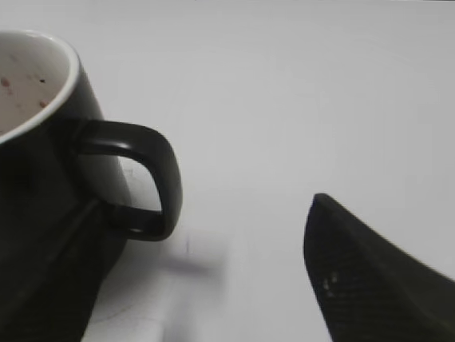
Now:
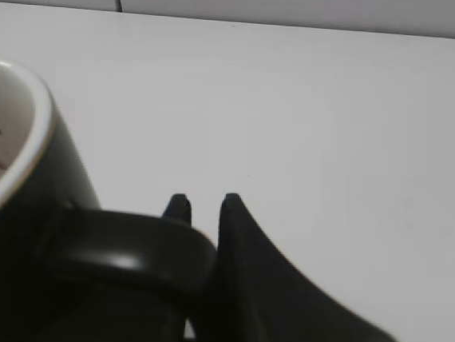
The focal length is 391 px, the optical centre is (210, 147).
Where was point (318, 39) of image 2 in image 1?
[261, 7]
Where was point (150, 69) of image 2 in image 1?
[129, 39]
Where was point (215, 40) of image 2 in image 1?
[178, 13]
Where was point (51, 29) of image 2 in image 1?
[35, 11]
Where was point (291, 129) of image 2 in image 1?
[245, 76]
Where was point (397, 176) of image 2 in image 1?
[320, 102]
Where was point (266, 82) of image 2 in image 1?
[223, 44]
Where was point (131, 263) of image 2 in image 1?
moved
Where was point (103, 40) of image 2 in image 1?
[83, 18]
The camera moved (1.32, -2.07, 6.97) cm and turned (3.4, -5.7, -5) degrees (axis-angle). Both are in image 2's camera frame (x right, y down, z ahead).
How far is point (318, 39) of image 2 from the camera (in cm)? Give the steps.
In image 1: (261, 7)
Lens distortion: small
With the camera's turn undone = (261, 7) rotated by (-3.4, 5.7, 5) degrees = (311, 37)
Shift in x = 311 - 318 = -7 px, too small to triangulate
Depth ≈ 29.3 cm
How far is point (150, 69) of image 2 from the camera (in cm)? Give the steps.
In image 1: (129, 39)
Lens distortion: small
With the camera's turn undone = (129, 39) rotated by (-3.4, 5.7, 5) degrees = (178, 60)
Shift in x = 178 - 150 = 28 px
Pixels from centre = 178 - 210 = -32 px
Depth = (focal length * move right - pixels from centre * move ahead) / shift = (391 * 1.32 - (-32) * 6.97) / 28 = (516.12 - (-223.04)) / 28 = 739.16 / 28 = 26.4 cm
